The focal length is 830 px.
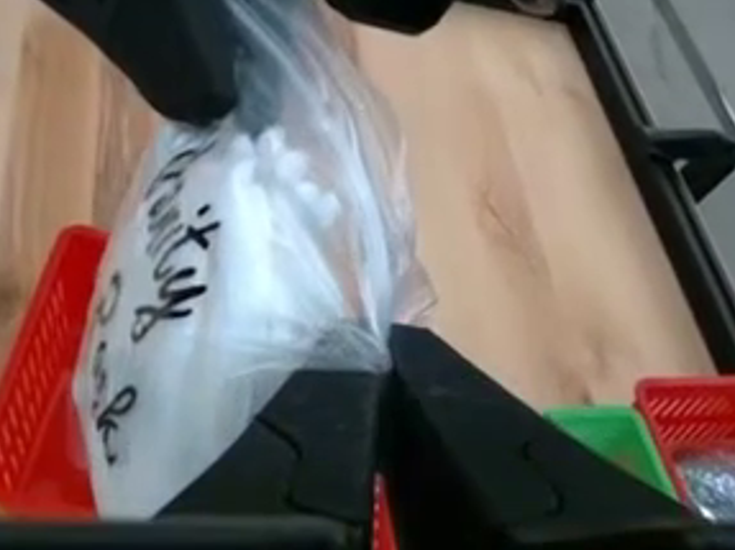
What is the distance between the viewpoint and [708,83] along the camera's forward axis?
2527 mm

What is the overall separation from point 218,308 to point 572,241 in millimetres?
442

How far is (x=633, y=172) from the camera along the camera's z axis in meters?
0.580

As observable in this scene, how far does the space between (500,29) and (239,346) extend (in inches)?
22.38

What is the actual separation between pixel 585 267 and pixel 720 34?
8.447ft

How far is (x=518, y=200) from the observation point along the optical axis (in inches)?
20.60

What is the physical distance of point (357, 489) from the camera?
0.065m

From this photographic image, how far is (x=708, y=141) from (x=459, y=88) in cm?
17.1

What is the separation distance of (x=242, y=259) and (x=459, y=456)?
4.7cm

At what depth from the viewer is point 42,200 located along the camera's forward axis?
1.289 ft

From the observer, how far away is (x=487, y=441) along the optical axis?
0.242ft

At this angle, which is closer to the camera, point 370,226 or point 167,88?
point 370,226

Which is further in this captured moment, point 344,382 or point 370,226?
point 370,226

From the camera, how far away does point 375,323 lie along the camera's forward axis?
0.335ft

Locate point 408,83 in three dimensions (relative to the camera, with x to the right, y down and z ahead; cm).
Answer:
(2.7, -12.8, 54.8)

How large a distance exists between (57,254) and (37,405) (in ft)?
0.199

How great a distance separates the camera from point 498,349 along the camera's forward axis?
1.483 feet

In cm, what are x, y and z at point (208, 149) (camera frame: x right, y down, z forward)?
(-2.4, -1.9, 12.5)

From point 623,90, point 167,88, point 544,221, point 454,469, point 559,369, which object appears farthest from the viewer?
point 623,90

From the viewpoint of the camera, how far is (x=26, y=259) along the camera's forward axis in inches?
14.67

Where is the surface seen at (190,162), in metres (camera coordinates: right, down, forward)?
(-0.027, -0.017, 0.125)

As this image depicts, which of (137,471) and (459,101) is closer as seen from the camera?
(137,471)

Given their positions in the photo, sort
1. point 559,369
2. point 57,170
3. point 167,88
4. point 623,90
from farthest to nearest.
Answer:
point 623,90
point 559,369
point 57,170
point 167,88
